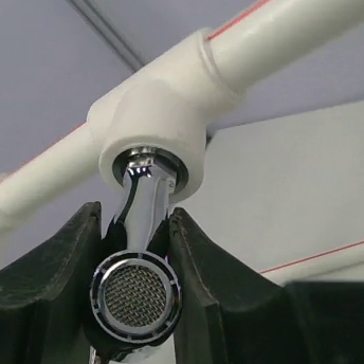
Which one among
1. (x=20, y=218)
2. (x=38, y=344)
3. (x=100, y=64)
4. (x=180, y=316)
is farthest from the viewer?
(x=100, y=64)

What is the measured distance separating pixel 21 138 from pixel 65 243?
2.183 ft

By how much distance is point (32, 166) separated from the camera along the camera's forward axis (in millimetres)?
210

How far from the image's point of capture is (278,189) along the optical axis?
2.215 ft

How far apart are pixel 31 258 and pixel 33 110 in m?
0.690

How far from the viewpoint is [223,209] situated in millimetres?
733

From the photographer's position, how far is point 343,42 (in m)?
0.619

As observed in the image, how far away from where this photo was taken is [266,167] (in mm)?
735

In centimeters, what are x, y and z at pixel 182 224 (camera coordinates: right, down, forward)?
(0.0, 1.3, 12.5)

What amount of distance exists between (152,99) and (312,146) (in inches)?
23.00

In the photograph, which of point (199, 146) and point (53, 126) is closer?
point (199, 146)

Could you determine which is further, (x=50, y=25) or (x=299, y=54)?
(x=50, y=25)

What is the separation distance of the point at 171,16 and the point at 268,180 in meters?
0.332

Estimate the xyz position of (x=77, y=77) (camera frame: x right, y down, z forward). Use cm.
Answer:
(-20.3, -20.3, 78.5)

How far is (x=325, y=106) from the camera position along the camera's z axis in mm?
732

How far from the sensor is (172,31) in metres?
0.753

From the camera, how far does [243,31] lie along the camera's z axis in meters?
0.147

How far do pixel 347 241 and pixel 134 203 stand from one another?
0.465m

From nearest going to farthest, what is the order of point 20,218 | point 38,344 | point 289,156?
point 38,344, point 20,218, point 289,156

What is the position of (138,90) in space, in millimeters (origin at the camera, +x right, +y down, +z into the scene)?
(-17, -35, 157)

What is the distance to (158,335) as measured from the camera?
0.098m

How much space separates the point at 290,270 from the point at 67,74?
527 mm

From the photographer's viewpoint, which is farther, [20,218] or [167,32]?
[167,32]
